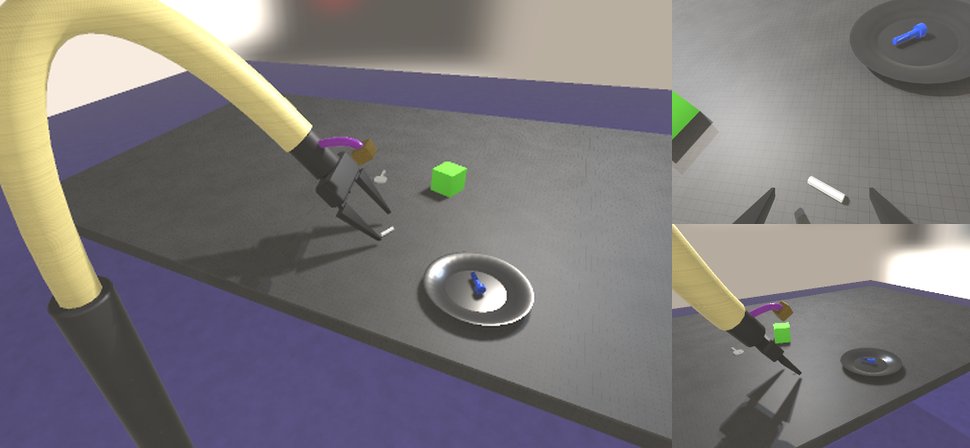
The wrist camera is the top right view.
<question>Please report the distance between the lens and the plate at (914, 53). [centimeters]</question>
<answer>20.3cm</answer>
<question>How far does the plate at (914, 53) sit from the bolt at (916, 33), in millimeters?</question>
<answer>25mm</answer>
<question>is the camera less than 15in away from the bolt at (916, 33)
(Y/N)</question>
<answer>Y</answer>
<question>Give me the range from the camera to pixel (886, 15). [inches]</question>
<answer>9.5in</answer>
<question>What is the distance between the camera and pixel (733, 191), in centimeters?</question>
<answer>16.0cm</answer>
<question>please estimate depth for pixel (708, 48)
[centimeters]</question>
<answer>29.6cm</answer>
